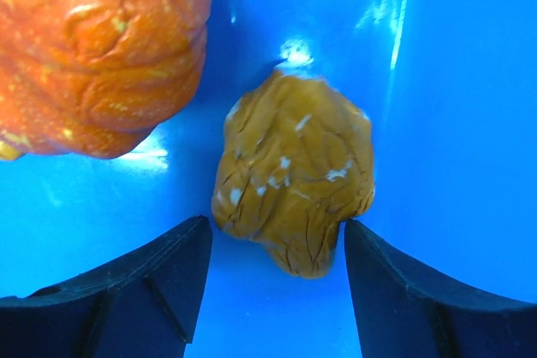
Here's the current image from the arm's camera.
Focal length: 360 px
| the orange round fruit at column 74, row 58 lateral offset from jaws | Left 0.038 m. |
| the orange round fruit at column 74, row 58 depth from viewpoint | 0.072 m. |
